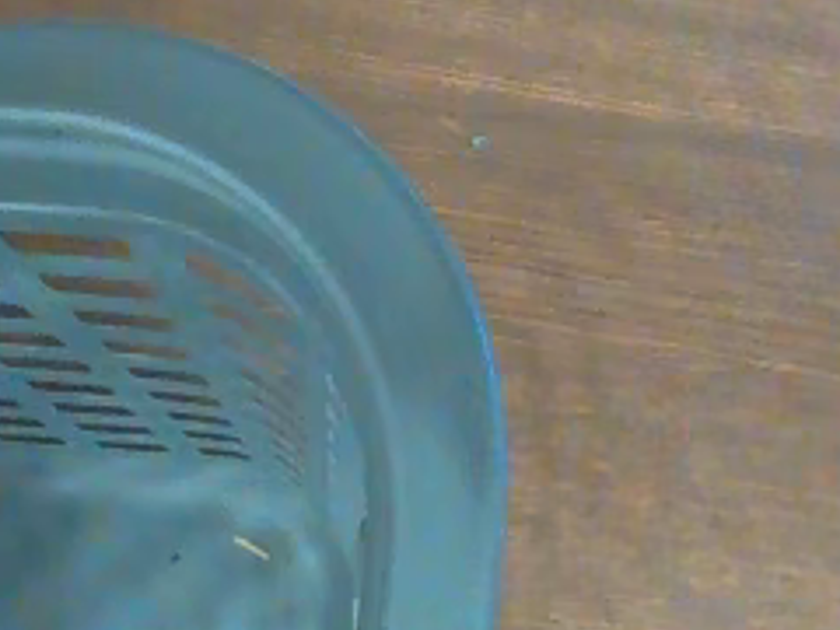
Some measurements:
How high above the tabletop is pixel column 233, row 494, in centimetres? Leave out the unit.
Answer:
1.9
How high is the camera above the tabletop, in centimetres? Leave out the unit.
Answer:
44.4
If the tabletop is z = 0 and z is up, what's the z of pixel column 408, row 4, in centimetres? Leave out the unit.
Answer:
0.0
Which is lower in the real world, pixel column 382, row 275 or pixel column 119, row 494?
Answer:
pixel column 119, row 494
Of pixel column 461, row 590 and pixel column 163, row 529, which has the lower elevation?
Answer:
pixel column 163, row 529
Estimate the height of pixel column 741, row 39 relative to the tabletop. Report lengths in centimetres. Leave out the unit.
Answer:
0.0
